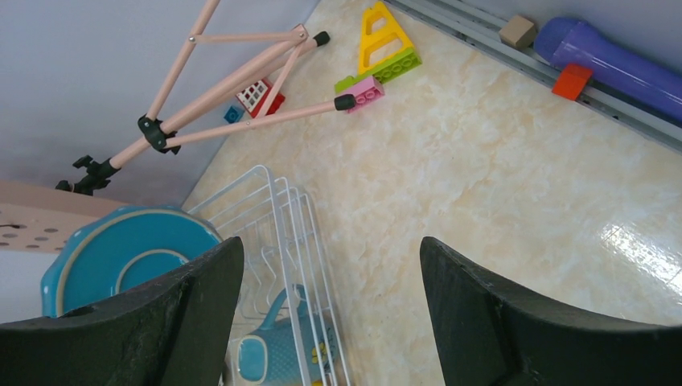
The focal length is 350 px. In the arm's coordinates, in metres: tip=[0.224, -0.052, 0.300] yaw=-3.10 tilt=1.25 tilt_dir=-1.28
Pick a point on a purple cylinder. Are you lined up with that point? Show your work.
Purple cylinder: at (569, 42)
Where the gripper would land if it went straight down: (492, 280)
Gap right in the picture ~ 0.113 m
Gap up in the picture ~ 0.239 m
Picture right, in the arm's axes = (cos(yaw), sin(yaw)) = (cos(-3.10), sin(-3.10)) = (-0.999, -0.042)
Picture up, in the arm's axes = (-sin(yaw), cos(yaw)) = (0.042, -0.999)
Move = gap right * picture right + gap up * picture up = 0.113 * (-0.999, -0.042) + 0.239 * (0.042, -0.999) = (-0.103, -0.244) m
Target = tip + move = (0.224, -0.052) + (-0.103, -0.244) = (0.121, -0.296) m
Distance to move = sqrt((-0.103)**2 + (-0.244)**2) = 0.265 m
Lined up (within 0.02 m)? 0.265 >= 0.02, so no
